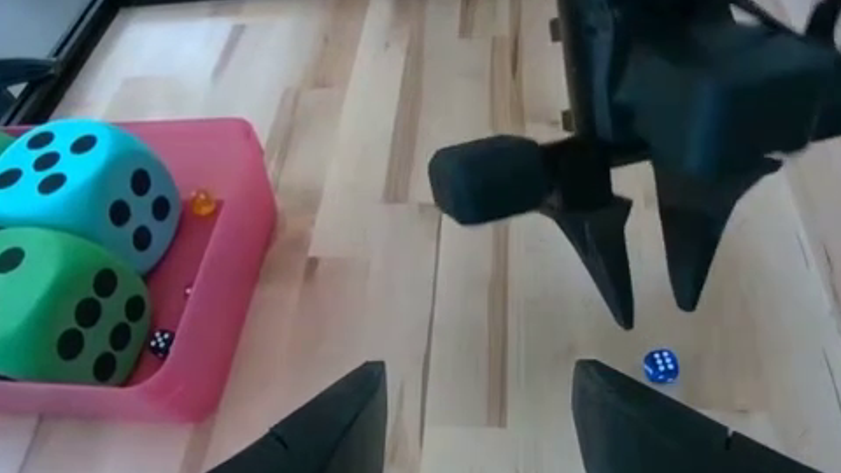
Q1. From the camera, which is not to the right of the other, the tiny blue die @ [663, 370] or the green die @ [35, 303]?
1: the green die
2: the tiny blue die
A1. 1

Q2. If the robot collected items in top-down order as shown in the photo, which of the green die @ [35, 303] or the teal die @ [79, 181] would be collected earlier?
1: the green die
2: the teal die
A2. 2

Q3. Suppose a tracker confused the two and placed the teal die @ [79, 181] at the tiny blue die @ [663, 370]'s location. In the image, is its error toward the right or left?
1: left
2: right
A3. 2

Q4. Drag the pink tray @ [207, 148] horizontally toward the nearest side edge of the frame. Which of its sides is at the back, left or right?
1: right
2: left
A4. 1

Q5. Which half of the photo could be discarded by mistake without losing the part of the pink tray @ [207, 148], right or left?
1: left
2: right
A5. 2

